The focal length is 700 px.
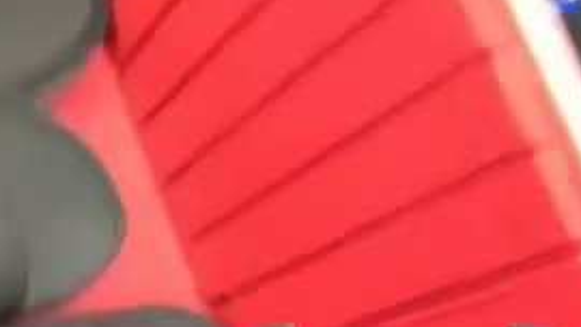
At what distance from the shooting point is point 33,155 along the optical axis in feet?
0.876

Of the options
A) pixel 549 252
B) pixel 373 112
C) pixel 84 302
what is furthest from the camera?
pixel 84 302

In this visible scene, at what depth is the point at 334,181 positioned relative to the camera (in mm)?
259

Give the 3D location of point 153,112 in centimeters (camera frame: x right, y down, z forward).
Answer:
(-6.4, -2.3, 33.6)

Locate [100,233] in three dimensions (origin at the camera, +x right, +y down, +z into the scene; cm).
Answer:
(-7.5, 2.8, 27.7)

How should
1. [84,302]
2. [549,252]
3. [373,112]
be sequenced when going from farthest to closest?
[84,302] > [373,112] > [549,252]

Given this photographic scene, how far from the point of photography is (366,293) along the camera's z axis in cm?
25.5

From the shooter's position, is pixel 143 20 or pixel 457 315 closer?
pixel 457 315

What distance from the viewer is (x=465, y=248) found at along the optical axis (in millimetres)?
222

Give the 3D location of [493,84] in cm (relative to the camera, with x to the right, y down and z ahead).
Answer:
(6.1, -2.3, 20.8)

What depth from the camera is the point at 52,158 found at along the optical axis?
0.273 m

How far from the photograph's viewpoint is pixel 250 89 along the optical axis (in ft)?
0.939

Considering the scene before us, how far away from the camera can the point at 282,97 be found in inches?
10.77

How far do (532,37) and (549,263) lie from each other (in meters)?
0.067

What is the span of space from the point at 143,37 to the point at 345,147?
5.17 inches

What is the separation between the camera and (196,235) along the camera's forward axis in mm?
326

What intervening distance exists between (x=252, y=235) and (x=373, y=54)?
9.9cm

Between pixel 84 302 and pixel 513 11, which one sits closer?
pixel 513 11

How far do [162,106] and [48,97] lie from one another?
5.0 centimetres

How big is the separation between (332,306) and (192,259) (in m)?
0.087

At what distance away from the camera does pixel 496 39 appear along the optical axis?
0.208m

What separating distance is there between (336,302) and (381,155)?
63 mm
